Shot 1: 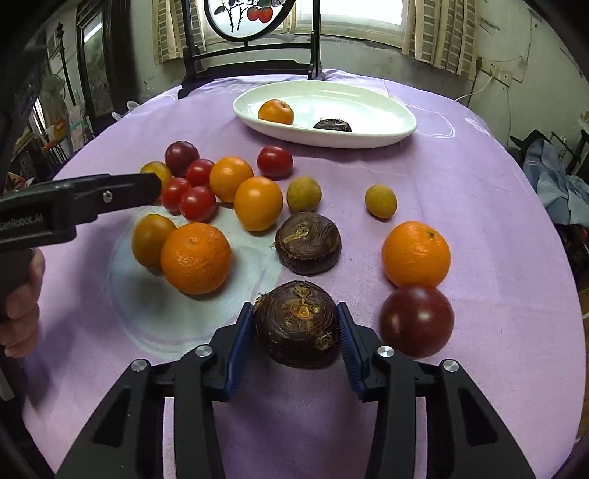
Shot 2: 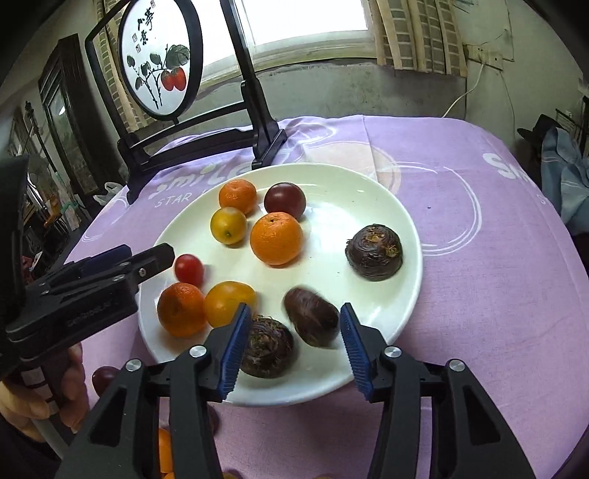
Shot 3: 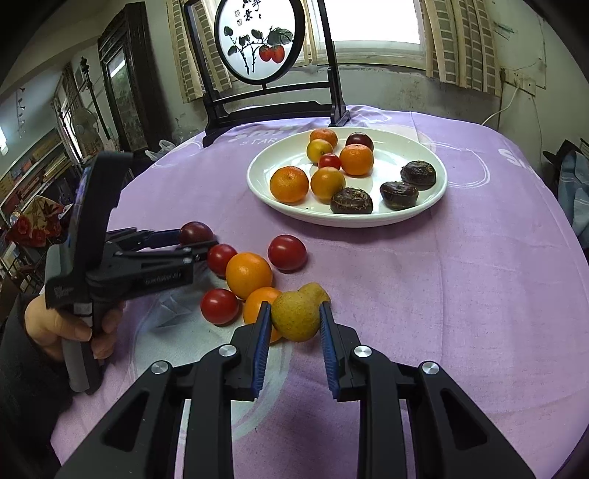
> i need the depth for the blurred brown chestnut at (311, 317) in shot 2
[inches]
5.0 inches
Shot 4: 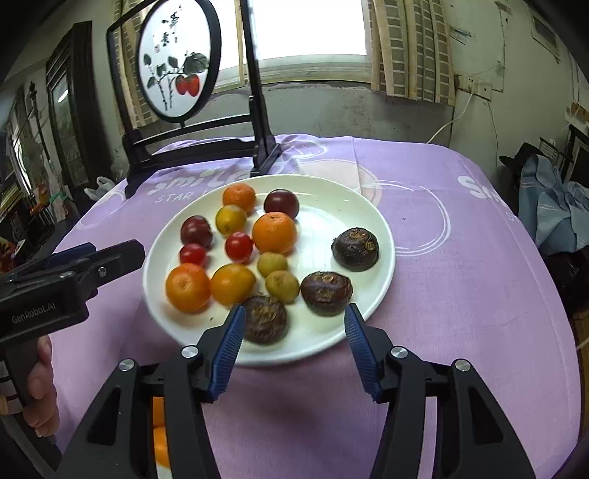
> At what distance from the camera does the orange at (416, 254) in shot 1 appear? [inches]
4.4 inches
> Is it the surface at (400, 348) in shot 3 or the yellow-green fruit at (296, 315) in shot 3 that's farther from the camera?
the surface at (400, 348) in shot 3
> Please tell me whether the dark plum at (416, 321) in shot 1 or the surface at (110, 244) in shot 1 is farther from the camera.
the surface at (110, 244) in shot 1
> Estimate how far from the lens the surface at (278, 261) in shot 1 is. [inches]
5.9 inches
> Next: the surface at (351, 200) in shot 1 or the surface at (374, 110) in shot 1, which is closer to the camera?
the surface at (351, 200) in shot 1
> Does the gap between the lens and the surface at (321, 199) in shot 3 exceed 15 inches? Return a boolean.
false
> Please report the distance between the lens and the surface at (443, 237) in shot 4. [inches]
8.9 inches
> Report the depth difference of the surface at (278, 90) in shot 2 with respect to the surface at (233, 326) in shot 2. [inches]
27.2 inches
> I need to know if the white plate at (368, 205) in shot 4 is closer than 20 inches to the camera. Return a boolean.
true
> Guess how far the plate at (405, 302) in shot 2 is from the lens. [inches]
5.0 inches
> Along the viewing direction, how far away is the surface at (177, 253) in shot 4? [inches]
9.4 inches
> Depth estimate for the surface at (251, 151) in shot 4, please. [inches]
15.4 inches
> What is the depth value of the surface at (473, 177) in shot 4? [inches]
12.5 inches
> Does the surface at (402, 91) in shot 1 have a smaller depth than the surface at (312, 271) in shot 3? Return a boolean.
false
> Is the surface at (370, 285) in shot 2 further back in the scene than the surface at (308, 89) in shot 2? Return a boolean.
false
